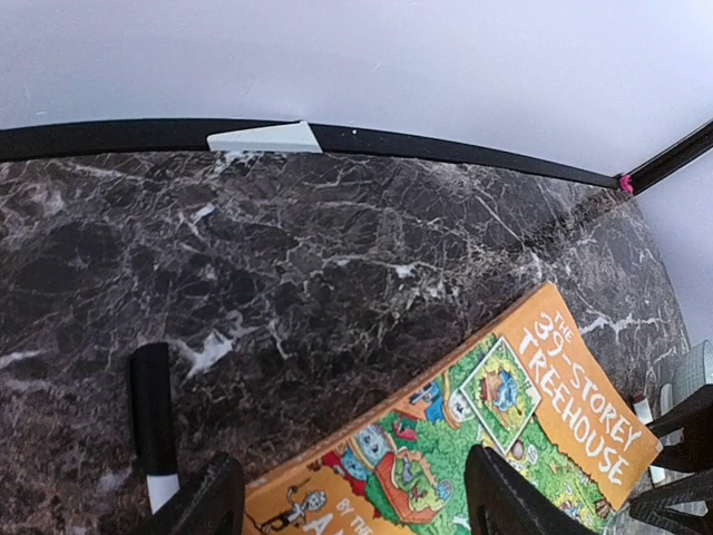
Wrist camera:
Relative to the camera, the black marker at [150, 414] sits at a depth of 10.0 centimetres.
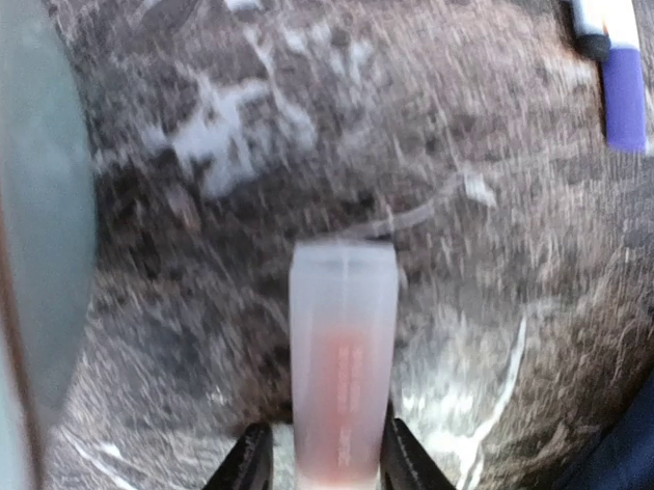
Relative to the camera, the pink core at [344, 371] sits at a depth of 7.8 centimetres.
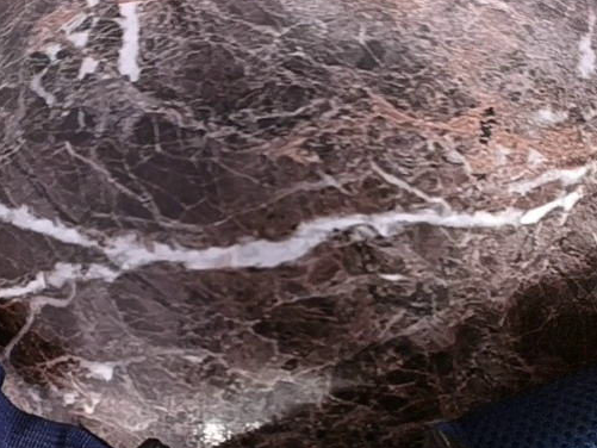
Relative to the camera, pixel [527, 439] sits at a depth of 9.2 centimetres.
